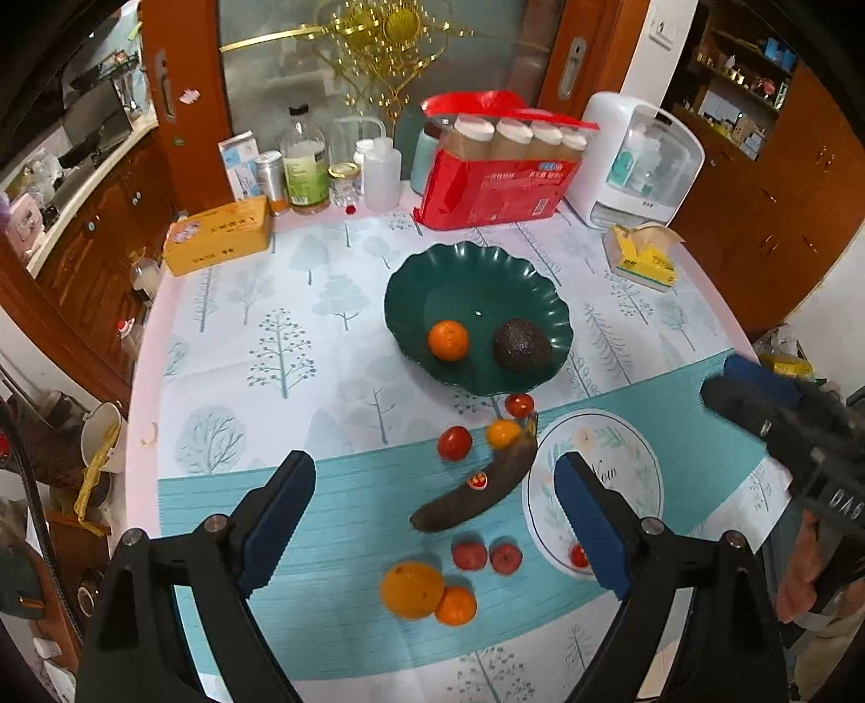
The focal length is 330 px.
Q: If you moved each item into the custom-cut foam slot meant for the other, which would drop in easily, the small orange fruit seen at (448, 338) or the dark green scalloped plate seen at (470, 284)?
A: The small orange fruit.
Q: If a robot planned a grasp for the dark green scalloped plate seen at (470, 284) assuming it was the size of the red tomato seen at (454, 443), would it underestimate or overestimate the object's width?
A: Underestimate.
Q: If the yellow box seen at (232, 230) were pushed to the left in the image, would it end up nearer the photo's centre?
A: No.
